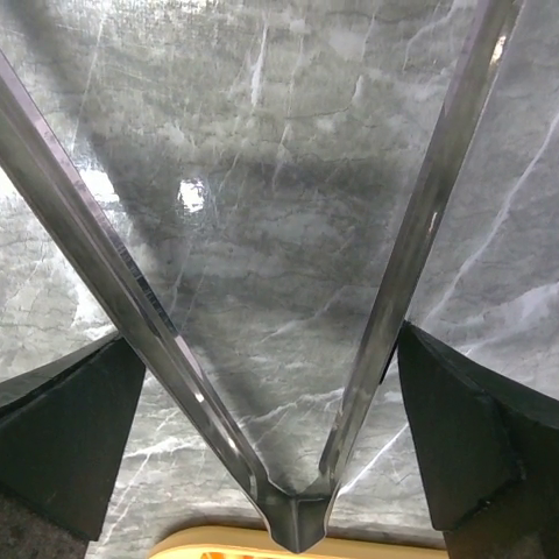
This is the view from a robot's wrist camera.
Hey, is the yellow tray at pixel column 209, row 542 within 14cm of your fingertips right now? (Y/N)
Y.
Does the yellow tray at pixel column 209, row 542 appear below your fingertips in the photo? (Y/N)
Y.
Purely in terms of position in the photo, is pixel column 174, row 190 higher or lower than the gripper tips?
Higher.
